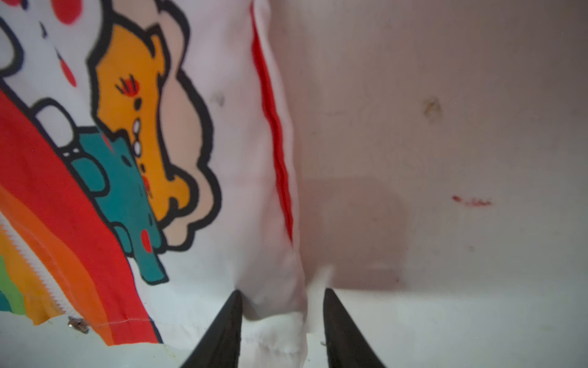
> Does the zipper at <58, 297> lie left or right of the jaws?
left
> How far forward of the tool tip is the zipper at <58, 297>, along the tool axis?
41 mm
